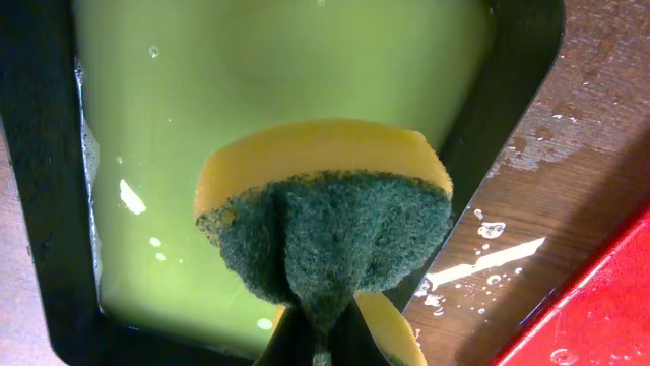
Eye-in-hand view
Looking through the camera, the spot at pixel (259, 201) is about 6.3 centimetres away.
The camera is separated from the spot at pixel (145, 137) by 17.0 centimetres.
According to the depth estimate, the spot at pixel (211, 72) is 15.3 centimetres from the camera.
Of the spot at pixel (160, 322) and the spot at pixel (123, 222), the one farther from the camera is the spot at pixel (160, 322).
